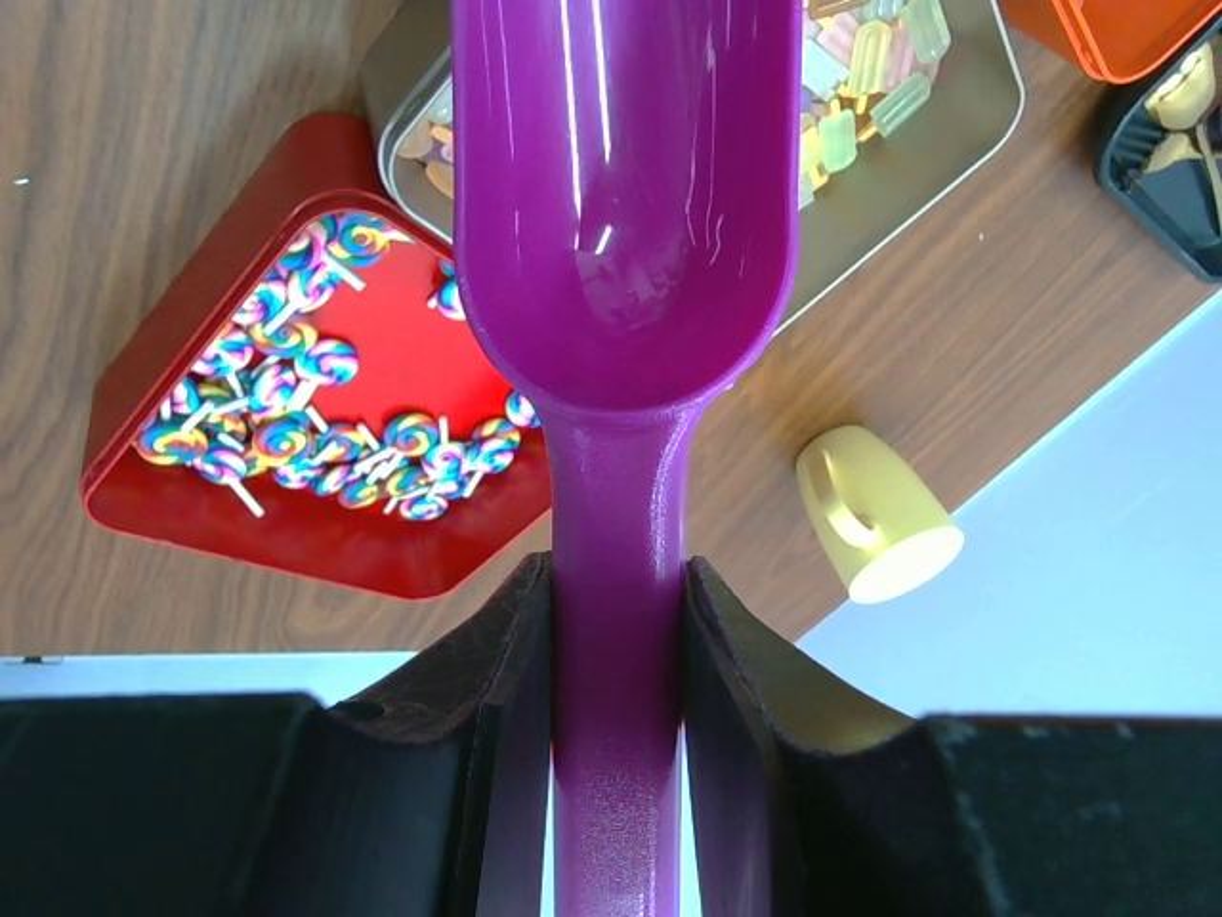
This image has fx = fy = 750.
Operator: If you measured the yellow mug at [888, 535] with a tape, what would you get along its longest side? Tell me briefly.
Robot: Roughly 0.118 metres at its longest.
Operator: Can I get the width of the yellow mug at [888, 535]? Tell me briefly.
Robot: Probably around 0.075 metres.
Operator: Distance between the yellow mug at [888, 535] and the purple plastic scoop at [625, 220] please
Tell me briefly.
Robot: Roughly 0.379 metres.
